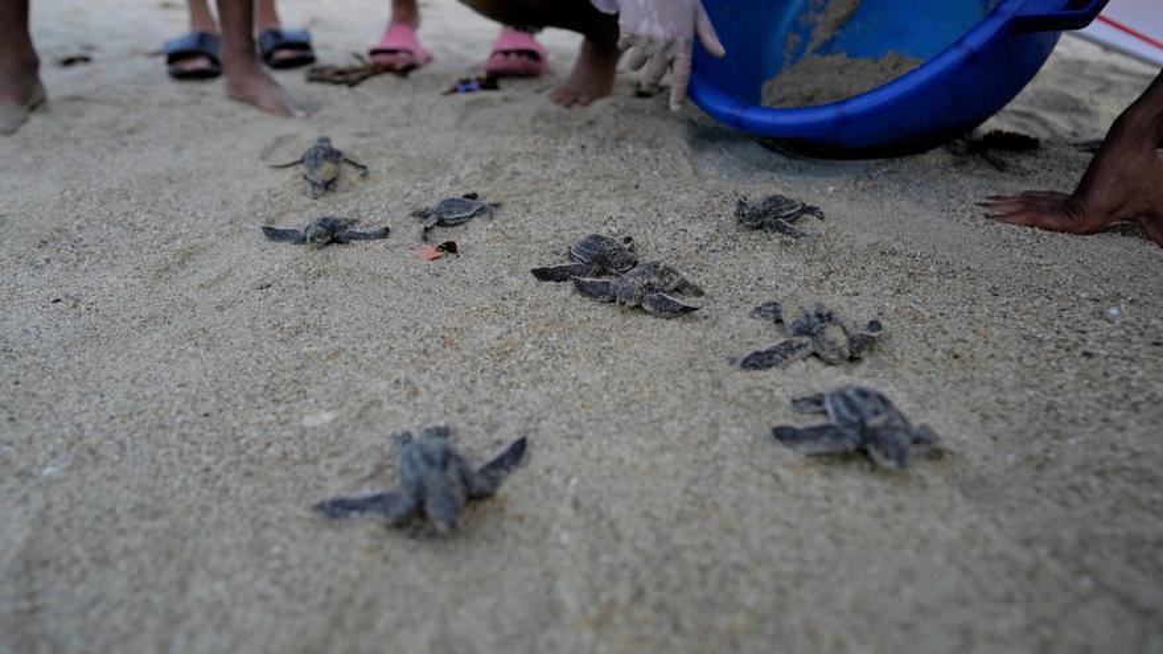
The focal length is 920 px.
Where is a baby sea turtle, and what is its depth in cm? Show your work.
Location: (431, 482)
Opposite edges: (320, 511), (524, 453)
Size in the image = √((524 - 320)² + (511 - 453)²) = 212 px
True size ≈ 10.0 cm
Depth = focal length × true size / size in the image = 920 × 10.0 / 212 = 43.4 cm
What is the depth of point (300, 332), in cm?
57.8
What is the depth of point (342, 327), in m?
0.582
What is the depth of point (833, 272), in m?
0.626
